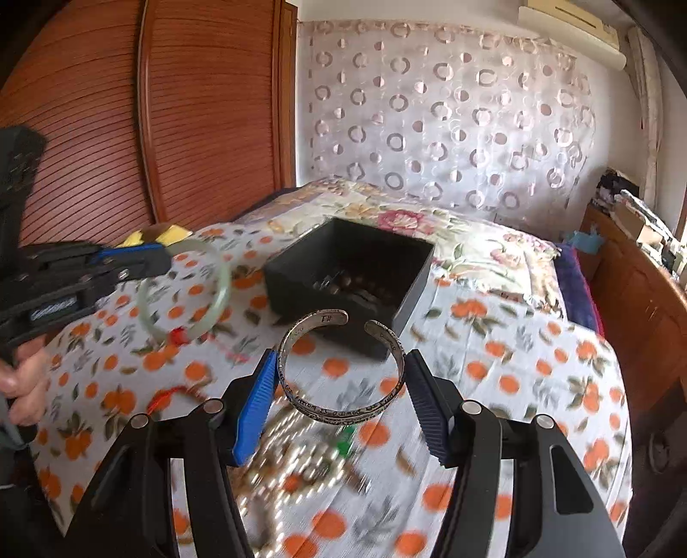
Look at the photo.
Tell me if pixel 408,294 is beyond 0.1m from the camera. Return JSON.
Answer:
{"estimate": true}
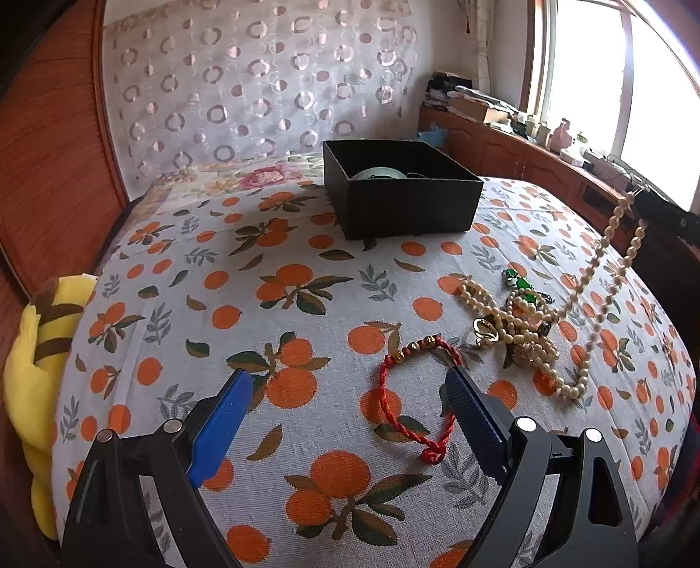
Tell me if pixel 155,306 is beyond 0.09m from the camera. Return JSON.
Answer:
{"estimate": true}
